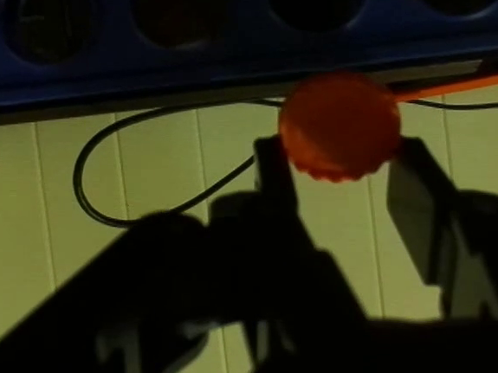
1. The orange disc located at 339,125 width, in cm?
3.0cm.
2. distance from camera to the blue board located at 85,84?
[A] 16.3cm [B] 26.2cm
[A]
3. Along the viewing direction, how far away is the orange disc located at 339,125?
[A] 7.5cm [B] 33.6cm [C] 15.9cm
[C]
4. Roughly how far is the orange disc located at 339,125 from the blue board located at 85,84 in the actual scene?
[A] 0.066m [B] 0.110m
[A]
